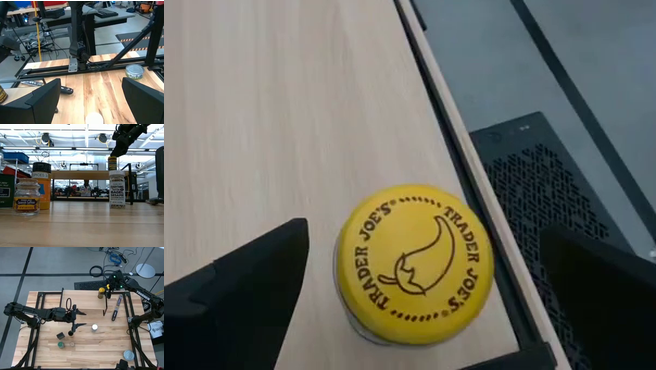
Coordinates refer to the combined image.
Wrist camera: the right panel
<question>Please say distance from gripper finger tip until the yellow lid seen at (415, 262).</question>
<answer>9 mm</answer>
